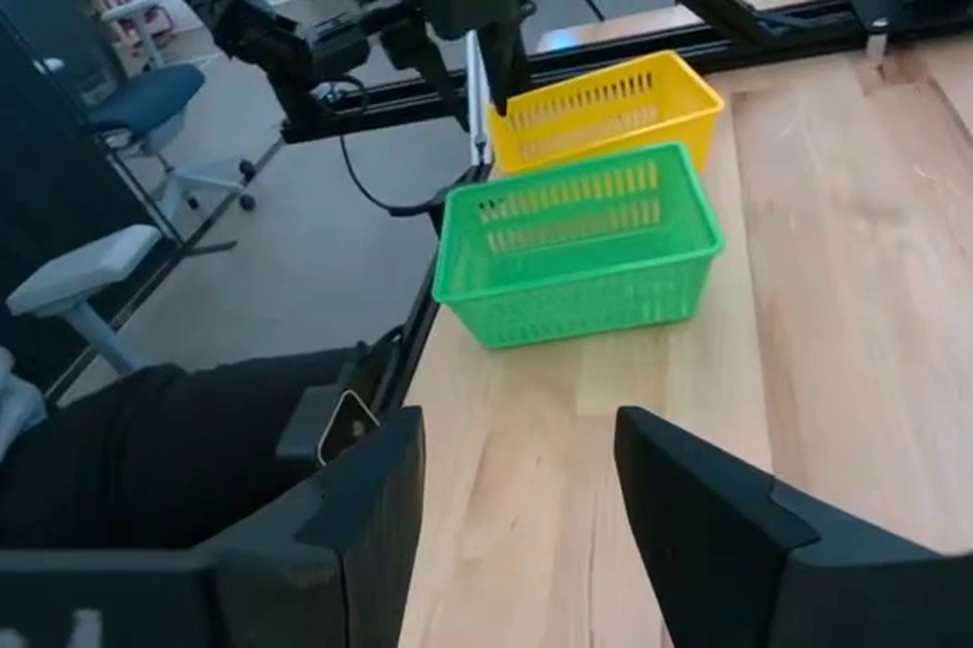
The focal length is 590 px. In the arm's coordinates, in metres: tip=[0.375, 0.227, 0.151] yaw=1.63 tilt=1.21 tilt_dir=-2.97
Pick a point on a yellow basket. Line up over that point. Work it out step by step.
Yellow basket: at (644, 101)
Going straight down, the gripper lands: below the image
Offset right in the image ~ 0.096 m
Offset up in the image ~ 0.403 m
Image right, in the arm's axes = (cos(yaw), sin(yaw)) = (cos(1.63), sin(1.63)) = (-0.059, 0.998)
Image up, in the arm's axes = (-sin(yaw), cos(yaw)) = (-0.998, -0.059)
Move = offset right * image right + offset up * image up = 0.096 * (-0.059, 0.998) + 0.403 * (-0.998, -0.059) = (-0.408, 0.072) m
Target = tip + move = (0.375, 0.227) + (-0.408, 0.072) = (-0.033, 0.299) m
Distance to move = sqrt((-0.408)**2 + 0.072**2) = 0.414 m
Lined up before moving (within 0.02 m)? 0.414 >= 0.02, so no
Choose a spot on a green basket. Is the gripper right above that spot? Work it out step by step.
Green basket: at (582, 242)
Going straight down, the gripper lands: below the image
Offset right in the image ~ 0.023 m
Offset up in the image ~ 0.266 m
Image right, in the arm's axes = (cos(yaw), sin(yaw)) = (cos(1.63), sin(1.63)) = (-0.059, 0.998)
Image up, in the arm's axes = (-sin(yaw), cos(yaw)) = (-0.998, -0.059)
Move = offset right * image right + offset up * image up = 0.023 * (-0.059, 0.998) + 0.266 * (-0.998, -0.059) = (-0.267, 0.007) m
Target = tip + move = (0.375, 0.227) + (-0.267, 0.007) = (0.108, 0.234) m
Distance to move = sqrt((-0.267)**2 + 0.007**2) = 0.267 m
Lined up (within 0.02 m)? 0.267 >= 0.02, so no
